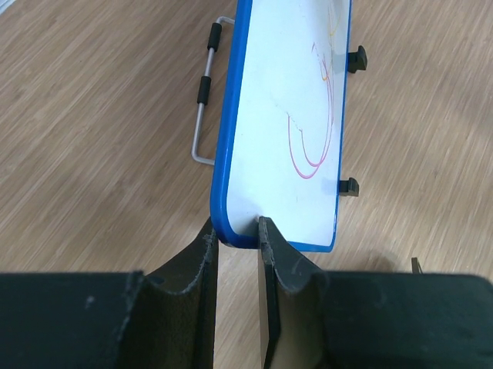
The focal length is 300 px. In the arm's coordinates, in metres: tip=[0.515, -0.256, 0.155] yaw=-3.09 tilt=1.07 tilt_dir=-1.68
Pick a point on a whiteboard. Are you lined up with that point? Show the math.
Whiteboard: at (280, 146)
Spot straight below the gripper: (240, 223)
Gap right in the picture ≈ 0.025 m
Gap up in the picture ≈ 0.043 m
Picture right, in the arm's axes = (cos(yaw), sin(yaw)) = (cos(-3.09), sin(-3.09)) = (-0.999, -0.052)
Picture up, in the arm's axes = (-sin(yaw), cos(yaw)) = (0.052, -0.999)
Move = gap right · picture right + gap up · picture up = 0.025 · (-0.999, -0.052) + 0.043 · (0.052, -0.999) = (-0.023, -0.044) m
Goal = tip + move = (0.515, -0.256) + (-0.023, -0.044) = (0.492, -0.300) m
Distance to move = √((-0.023)² + (-0.044)²) = 0.050 m
Lined up (within 0.02 m)? 0.050 ≥ 0.02, so no
